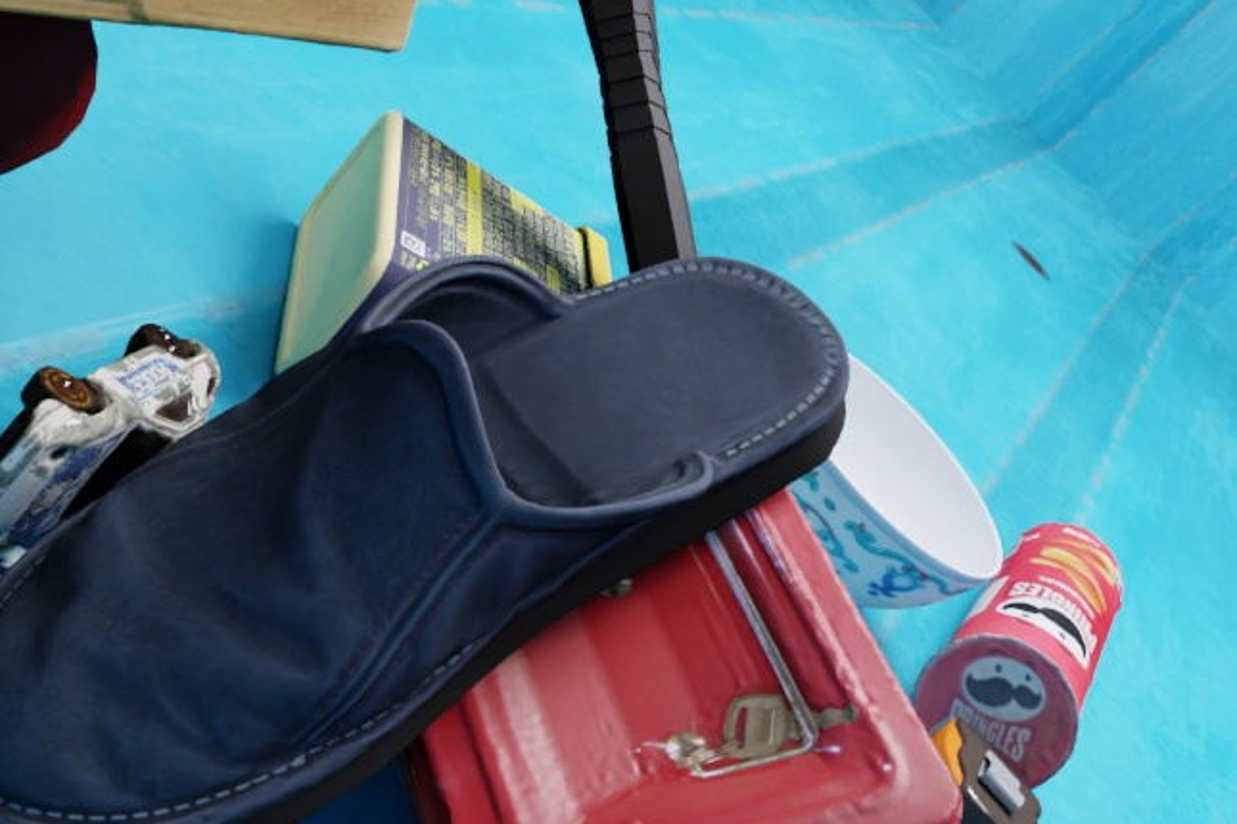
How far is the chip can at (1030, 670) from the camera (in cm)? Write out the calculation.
Edge pixels: (1093, 532), (981, 738)
Real size across the line of sight ≈ 11.7 cm
Size in the image = √((1093 − 981)² + (738 − 532)²) = 234 px
Focal length ≈ 1760 px
Distance = focal length × real size / size in the image = 1760 × 11.7 / 234 = 88.0 cm
